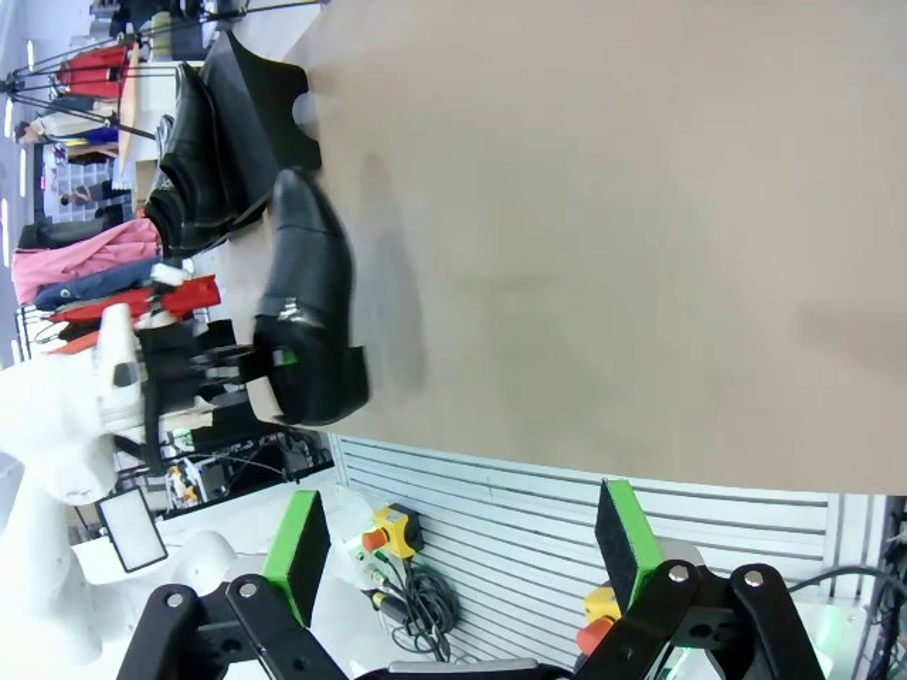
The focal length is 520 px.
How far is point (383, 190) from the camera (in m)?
0.556
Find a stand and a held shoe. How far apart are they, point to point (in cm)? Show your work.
Stand: pixel (269, 85), depth ≈ 59.2 cm
Held shoe: pixel (305, 313), depth ≈ 48.4 cm
Difference across the image ≈ 33.1 cm
Depth difference = 59.2 - 48.4 = 10.8 cm
Straight-line distance = sqrt(difference across the image^2 + depth difference^2) = sqrt(33.1^2 + 10.8^2) = 34.8 cm
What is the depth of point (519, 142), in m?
0.402
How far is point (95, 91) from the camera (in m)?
2.839
